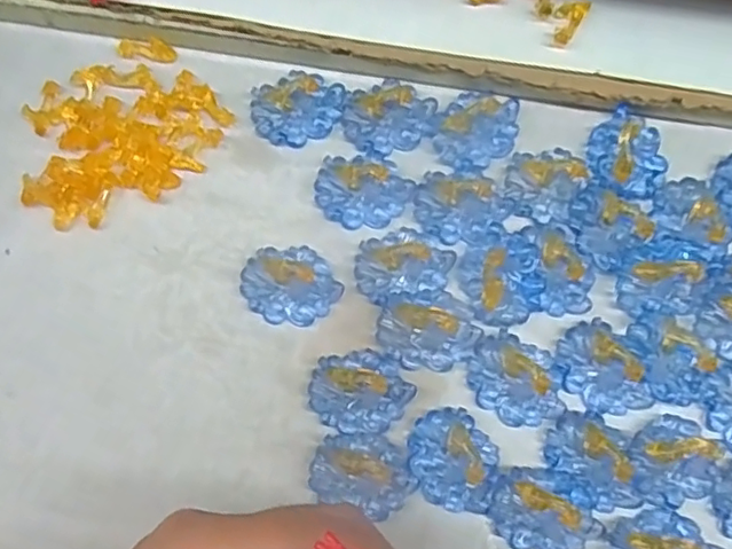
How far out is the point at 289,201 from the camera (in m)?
0.26

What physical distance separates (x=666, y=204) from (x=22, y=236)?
256 millimetres

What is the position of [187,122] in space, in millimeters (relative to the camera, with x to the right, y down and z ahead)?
(-73, -62, 266)

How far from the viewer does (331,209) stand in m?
0.26

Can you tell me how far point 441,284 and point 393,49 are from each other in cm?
9.5

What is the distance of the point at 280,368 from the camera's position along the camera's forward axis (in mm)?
246

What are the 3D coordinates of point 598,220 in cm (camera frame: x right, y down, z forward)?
(8.9, -2.0, 26.0)

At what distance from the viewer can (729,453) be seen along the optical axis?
0.24 meters

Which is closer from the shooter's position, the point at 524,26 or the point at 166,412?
the point at 166,412

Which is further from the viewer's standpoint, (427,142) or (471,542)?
(427,142)

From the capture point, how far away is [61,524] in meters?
0.23

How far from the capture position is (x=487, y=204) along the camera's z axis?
0.27m

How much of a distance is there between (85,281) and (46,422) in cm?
5.6

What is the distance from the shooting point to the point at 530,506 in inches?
9.13

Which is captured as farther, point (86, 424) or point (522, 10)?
point (522, 10)

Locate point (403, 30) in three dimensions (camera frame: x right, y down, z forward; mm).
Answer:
(14, -97, 267)

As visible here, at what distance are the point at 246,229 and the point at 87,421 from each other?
0.10m

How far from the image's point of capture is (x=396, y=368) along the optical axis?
0.25 m

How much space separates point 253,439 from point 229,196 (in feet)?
0.32

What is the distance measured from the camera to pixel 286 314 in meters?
0.25

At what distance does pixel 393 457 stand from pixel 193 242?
114 mm
